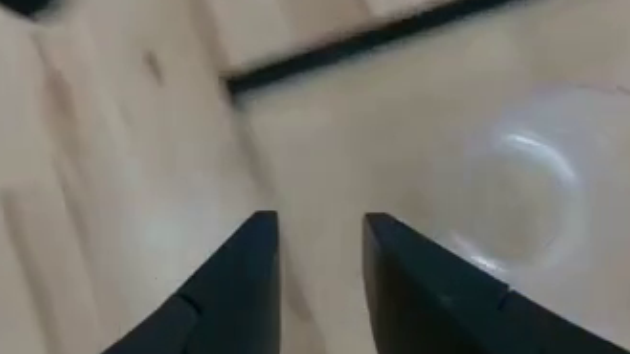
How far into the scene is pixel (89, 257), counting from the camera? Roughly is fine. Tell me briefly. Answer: I'd estimate 40 cm.
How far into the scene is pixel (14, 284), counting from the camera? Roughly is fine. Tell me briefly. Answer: I'd estimate 40 cm.
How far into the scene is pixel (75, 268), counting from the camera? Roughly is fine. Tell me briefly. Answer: I'd estimate 40 cm.
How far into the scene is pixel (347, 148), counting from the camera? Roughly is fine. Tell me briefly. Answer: I'd estimate 26 cm.
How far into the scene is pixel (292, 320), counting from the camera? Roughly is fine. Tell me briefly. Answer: I'd estimate 40 cm.
